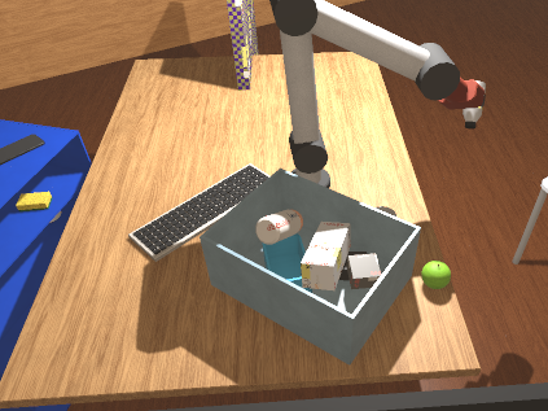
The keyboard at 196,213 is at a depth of 1414 millimeters.
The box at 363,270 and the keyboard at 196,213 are 527 millimeters apart.
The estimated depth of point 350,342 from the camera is 986 millimeters.
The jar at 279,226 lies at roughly 1130 millimeters from the camera.
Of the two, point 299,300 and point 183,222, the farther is point 183,222.
